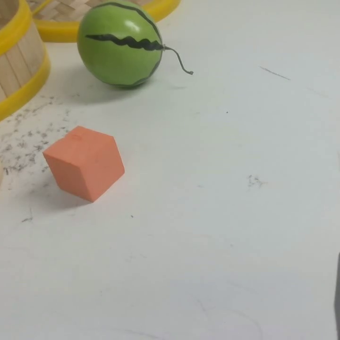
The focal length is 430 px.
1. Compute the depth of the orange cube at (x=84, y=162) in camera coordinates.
approx. 29.1 cm
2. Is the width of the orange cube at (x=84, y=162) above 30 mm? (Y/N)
Y
